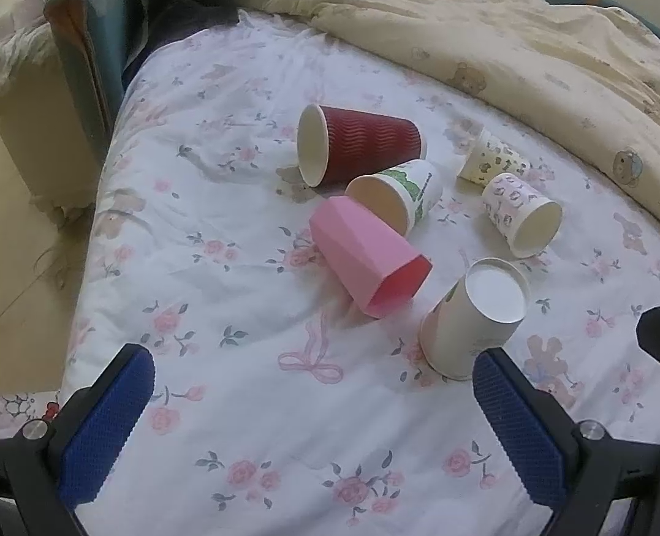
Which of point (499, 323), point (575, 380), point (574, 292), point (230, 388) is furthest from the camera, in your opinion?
point (574, 292)

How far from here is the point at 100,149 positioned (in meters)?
0.50

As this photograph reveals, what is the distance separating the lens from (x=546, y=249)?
371mm

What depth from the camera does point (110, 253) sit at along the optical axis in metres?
0.30

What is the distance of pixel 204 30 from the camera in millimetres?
626

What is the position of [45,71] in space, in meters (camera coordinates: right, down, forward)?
(-0.544, -0.368, 0.496)

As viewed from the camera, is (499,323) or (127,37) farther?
(127,37)

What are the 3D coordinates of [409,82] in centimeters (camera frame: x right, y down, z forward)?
(13.4, -30.5, 56.3)

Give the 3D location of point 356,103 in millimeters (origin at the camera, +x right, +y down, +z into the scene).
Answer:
(40, -239, 512)

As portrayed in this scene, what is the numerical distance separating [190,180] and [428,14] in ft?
1.96

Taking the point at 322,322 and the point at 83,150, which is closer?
the point at 322,322

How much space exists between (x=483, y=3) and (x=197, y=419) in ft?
3.50

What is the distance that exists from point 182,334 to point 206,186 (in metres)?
0.17

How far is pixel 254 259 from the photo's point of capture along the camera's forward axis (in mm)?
328

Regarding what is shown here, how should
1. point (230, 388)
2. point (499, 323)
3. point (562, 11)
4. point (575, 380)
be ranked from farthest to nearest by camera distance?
point (562, 11), point (575, 380), point (230, 388), point (499, 323)

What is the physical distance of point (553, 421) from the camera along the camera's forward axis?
73mm

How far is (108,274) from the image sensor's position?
284mm

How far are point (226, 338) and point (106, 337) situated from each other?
0.317 ft

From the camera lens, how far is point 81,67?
0.39 m

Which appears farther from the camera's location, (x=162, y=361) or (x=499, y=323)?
(x=162, y=361)

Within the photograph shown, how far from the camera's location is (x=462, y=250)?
0.36 m

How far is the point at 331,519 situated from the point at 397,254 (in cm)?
19.0

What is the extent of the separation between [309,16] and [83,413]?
858mm
